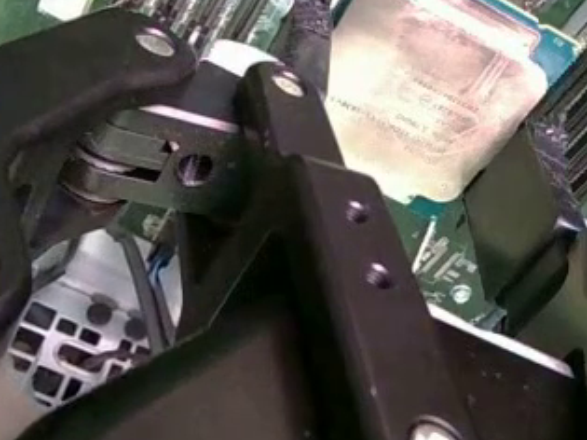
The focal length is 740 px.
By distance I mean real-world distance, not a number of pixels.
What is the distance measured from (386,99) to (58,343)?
214 millimetres

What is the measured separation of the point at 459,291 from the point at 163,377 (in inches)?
8.84

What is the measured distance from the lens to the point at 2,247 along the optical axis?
0.220 ft

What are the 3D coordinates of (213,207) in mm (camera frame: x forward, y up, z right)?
(110, 2, -12)

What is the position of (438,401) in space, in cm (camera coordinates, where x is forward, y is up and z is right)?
(6.8, -1.6, 1.3)

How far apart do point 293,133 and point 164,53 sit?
0.022m

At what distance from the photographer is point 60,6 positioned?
0.223 meters

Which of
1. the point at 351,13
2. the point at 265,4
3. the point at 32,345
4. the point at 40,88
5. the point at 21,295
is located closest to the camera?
the point at 21,295

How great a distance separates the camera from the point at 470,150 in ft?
0.486

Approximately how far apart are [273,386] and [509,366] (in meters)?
0.033

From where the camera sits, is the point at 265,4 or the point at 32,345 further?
the point at 32,345

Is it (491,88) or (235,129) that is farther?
(491,88)

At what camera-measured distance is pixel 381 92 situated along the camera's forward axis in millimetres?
140

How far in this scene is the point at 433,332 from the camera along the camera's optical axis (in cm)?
7.5

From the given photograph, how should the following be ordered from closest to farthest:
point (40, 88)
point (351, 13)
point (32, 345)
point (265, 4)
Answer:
point (40, 88) → point (351, 13) → point (265, 4) → point (32, 345)

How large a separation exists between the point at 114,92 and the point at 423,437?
0.056 metres

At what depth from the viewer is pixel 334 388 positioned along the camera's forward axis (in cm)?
6.9

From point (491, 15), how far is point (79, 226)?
8.3 centimetres

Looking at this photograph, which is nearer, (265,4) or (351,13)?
(351,13)

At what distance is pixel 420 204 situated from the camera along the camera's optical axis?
0.531 feet

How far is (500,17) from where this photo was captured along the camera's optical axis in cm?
13.4

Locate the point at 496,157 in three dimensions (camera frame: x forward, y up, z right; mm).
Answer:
(149, 13, 42)

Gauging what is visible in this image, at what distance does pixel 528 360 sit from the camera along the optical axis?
3.58 inches
